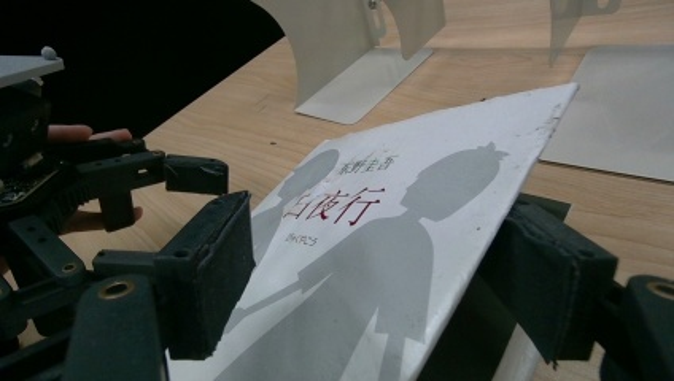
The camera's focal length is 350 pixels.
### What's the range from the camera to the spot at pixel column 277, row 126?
349 millimeters

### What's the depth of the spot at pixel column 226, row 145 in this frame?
361 millimeters

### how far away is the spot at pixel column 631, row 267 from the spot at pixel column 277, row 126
292 millimeters

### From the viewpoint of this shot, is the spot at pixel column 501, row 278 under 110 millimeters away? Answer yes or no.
yes

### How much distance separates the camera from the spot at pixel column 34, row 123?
183 millimeters

